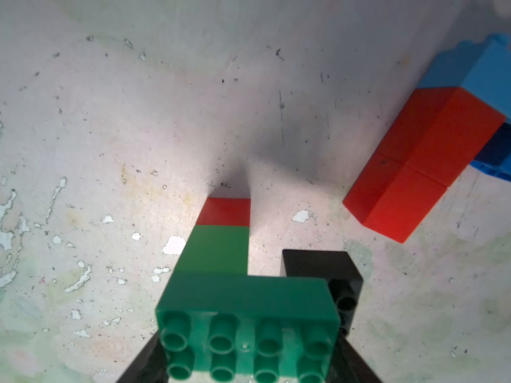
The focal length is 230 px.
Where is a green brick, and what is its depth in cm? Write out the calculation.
Location: (245, 325)
Opposite edges: (158, 323), (337, 334)
Size in pixels = √((337 − 158)² + (334 − 323)²) = 179 px
Physical size ≈ 5.7 cm
Depth = focal length × physical size ÷ size in pixels = 230 × 5.7 ÷ 179 = 7.3 cm
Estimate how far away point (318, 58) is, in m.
0.134
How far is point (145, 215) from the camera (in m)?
0.174
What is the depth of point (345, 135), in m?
0.150
